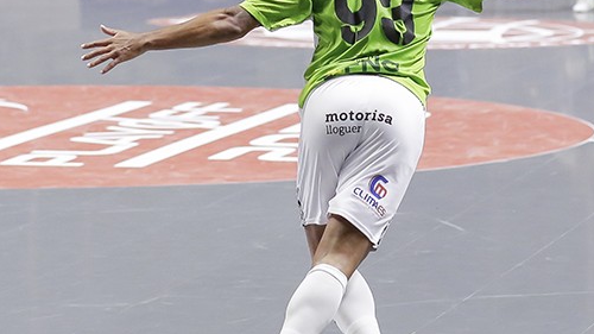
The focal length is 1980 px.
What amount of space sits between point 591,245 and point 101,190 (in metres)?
2.91

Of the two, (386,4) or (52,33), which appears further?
(52,33)

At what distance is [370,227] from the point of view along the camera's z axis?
241 inches

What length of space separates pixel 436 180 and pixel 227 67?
5536 mm

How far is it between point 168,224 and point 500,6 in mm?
12859

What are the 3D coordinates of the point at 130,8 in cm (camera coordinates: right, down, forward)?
(-177, -167, 2107)

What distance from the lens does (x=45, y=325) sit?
305 inches

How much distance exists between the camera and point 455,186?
10.8m

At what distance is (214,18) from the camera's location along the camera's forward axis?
615 cm

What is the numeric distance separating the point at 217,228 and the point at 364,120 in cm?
366

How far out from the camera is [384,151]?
6.17m

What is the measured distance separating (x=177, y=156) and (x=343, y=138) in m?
5.78

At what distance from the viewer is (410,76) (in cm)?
631

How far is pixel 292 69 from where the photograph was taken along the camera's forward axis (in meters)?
16.2

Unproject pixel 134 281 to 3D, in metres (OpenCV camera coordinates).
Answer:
(-0.70, 0.49, 8.57)

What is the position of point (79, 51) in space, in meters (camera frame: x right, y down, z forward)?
(-1.91, -1.01, 17.48)

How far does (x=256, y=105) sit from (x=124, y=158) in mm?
2357

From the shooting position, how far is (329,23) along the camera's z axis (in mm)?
6289

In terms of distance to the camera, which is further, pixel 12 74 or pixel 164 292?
pixel 12 74

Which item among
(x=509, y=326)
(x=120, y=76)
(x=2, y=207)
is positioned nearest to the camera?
(x=509, y=326)

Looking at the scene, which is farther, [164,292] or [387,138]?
[164,292]

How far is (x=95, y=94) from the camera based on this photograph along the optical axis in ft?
48.0

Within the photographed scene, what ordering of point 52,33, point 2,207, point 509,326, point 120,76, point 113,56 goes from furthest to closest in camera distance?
point 52,33 > point 120,76 > point 2,207 > point 509,326 > point 113,56
